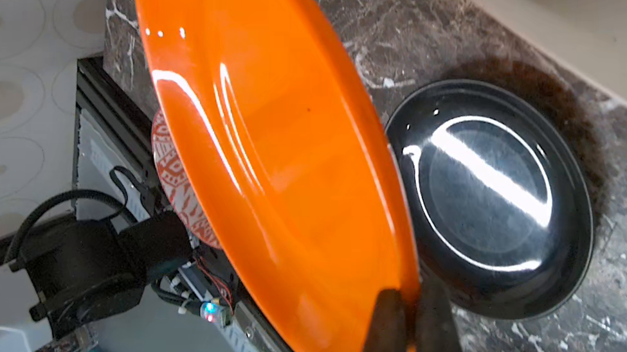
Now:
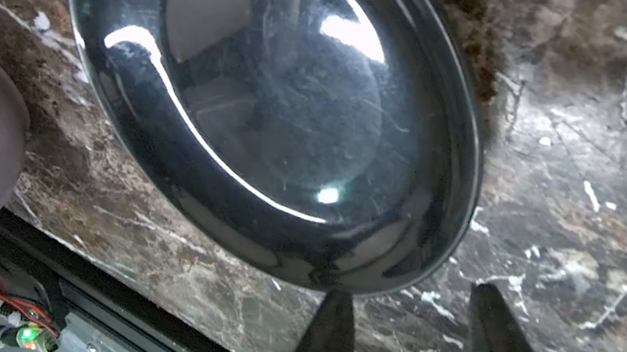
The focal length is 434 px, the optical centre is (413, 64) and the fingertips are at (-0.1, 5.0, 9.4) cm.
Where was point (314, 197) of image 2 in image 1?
[480, 254]
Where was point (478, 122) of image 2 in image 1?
[593, 238]
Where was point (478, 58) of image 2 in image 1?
[595, 205]
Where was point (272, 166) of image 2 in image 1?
[459, 228]
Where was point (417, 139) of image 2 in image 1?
[554, 239]
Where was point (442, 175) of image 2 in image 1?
[567, 258]
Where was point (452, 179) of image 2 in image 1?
[573, 266]
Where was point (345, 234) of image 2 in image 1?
[494, 282]
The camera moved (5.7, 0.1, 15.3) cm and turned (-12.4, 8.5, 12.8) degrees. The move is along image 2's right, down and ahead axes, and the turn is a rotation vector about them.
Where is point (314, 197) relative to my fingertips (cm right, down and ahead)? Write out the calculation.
Same point in image 1: (480, 254)
Lens distortion: small
Without the rotation = (480, 254) rotated by (12.4, -8.5, -12.8) degrees = (440, 138)
Parallax in x = 440 − 314 = 126 px
Pixels from centre = 440 − 413 = 27 px
Depth = (focal length × move right − pixels from centre × move ahead) ÷ parallax = (434 × 5.7 − 27 × 15.3) ÷ 126 = (2473.8 − 413.1) ÷ 126 = 2060.7 ÷ 126 = 16.4 cm
Right of the camera ≈ -3.7 cm
Down from the camera ≈ 4.7 cm
Offset = (right, down, depth) − fingertips = (-3.7, 4.7, 16.4) − (-0.1, 5.0, 9.4) = (-3.6, -0.3, 7.0) cm
Would closing now pinch that exact spot? no
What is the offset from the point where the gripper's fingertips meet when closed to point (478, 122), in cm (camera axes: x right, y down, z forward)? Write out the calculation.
Same point in image 1: (593, 238)
Lens distortion: small
Without the rotation = (593, 238) rotated by (12.4, -8.5, -12.8) degrees = (535, 99)
Parallax in x = 535 − 478 = 57 px
Pixels from centre = 535 − 413 = 122 px
Depth = (focal length × move right − pixels from centre × move ahead) ÷ parallax = (434 × 5.7 − 122 × 15.3) ÷ 57 = (2473.8 − 1866.6) ÷ 57 = 607.2 ÷ 57 = 10.7 cm
Right of the camera = (x − centre x) × depth ÷ focal length = (478 − 413) × 10.7 ÷ 434 = 1.6 cm
Down from the camera = (y − centre y) × depth ÷ focal length = (122 − 64) × 10.7 ÷ 434 = 1.4 cm
Offset = (right, down, depth) − fingertips = (1.6, 1.4, 10.7) − (-0.1, 5.0, 9.4) = (1.7, -3.6, 1.3) cm
Would closing now pinch that exact spot? no
